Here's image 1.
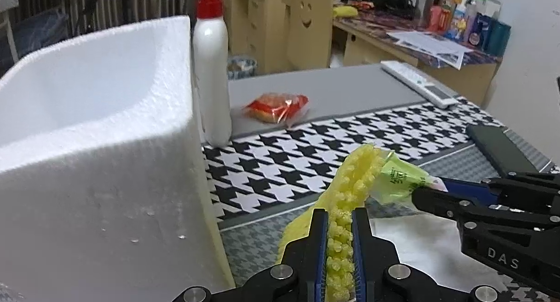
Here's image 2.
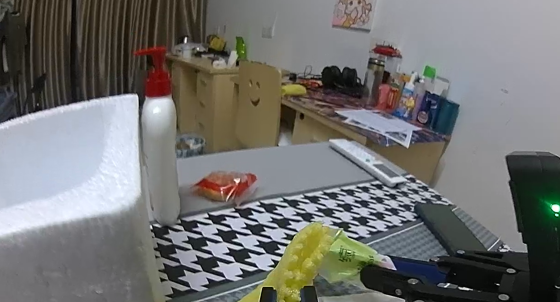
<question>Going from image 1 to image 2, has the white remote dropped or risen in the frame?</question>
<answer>Dropped</answer>
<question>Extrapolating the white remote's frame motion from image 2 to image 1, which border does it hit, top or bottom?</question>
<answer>Top</answer>
